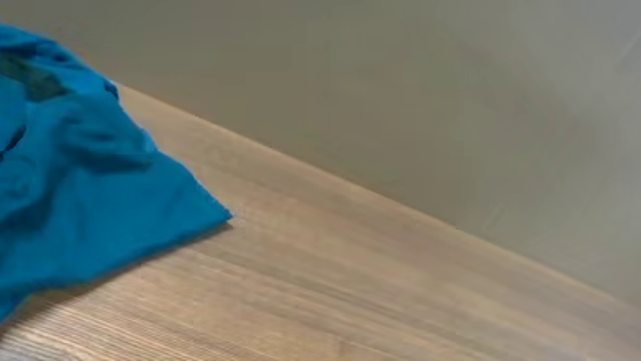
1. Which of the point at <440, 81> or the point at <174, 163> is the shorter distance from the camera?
point at <174, 163>
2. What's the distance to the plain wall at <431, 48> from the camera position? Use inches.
22.3
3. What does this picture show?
It shows a crumpled piece of fabric lying on a wood-grain surface beside a plain greyish area.
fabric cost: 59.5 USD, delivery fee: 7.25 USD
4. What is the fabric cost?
The fabric cost is 59.5 USD.
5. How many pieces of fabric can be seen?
There is one piece of fabric in view.
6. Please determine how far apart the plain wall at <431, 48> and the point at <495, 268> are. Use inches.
10.1
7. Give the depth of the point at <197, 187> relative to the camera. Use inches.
17.7
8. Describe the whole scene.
A wrinkled blue cloth with a darker patch lies at the left on a light brown wood-grain surface. The surface's edge runs diagonally across the view, and beyond it is a plain, greyish area. The image is a little blurry.
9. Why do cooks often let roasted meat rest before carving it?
Resting helps the meat keep more of its juices when it is cut.
